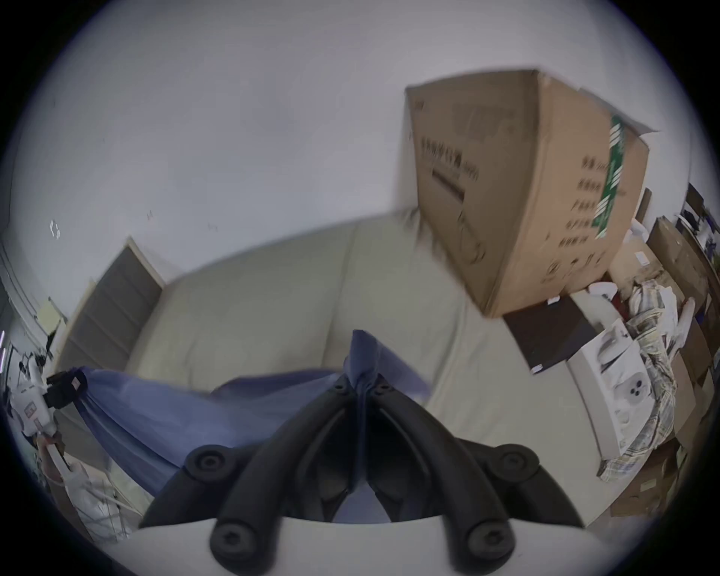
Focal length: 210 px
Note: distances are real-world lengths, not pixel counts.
The distance separating the spot at (375, 112) and the spot at (217, 184) is roughly 68.9 cm.
The camera sees the spot at (390, 416) at a depth of 7.2 cm.
For the spot at (341, 320) versus the spot at (217, 184), closer to the camera is the spot at (341, 320).
The distance of the spot at (341, 320) from the spot at (229, 122) is about 82.3 cm.
From the lens, the spot at (375, 112) is about 58.9 cm away.
The spot at (229, 122) sits 53.0 cm from the camera.
The spot at (440, 297) is at a depth of 51.8 cm.
A string stretched from the spot at (390, 416) to the spot at (442, 213) would measure 66.9 cm.
